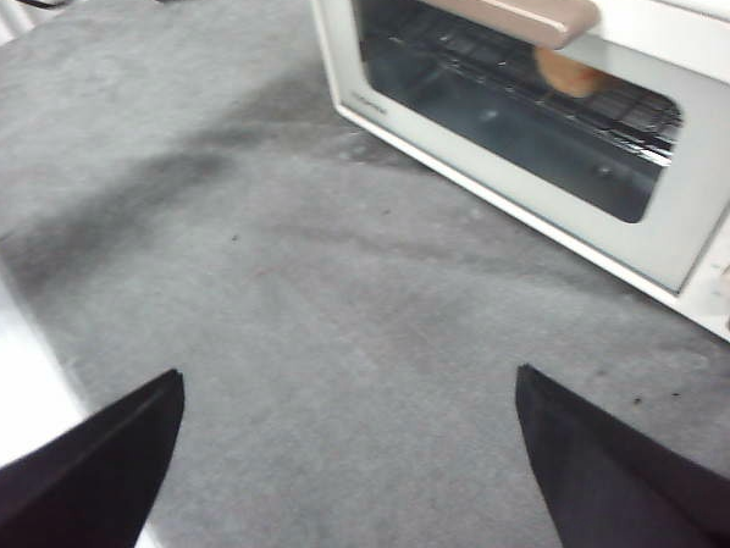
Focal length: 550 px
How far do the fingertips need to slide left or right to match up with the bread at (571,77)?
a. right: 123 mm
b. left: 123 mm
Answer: a
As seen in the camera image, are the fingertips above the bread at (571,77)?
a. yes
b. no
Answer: b
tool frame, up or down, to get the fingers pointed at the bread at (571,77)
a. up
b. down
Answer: a
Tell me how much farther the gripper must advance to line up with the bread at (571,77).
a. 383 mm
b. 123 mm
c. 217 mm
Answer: c
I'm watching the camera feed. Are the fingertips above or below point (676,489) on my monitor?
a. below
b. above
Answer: b
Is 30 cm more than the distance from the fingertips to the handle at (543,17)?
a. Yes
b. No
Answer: a
